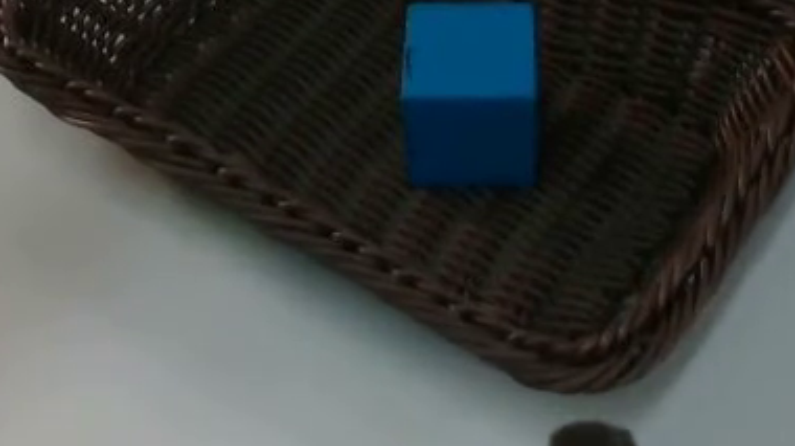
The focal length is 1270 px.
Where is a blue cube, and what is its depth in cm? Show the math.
Position in the image: (471, 53)
Opposite edges: (470, 3), (470, 185)
Size in the image = 185 - 3 = 182 px
Real size: about 6.9 cm
Distance = focal length * real size / size in the image = 1270 * 6.9 / 182 = 48.1 cm
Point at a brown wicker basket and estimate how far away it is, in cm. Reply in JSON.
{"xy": [210, 24], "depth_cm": 55.1}
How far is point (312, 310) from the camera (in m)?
0.464
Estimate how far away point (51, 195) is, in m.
0.504
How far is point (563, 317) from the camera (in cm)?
44.4
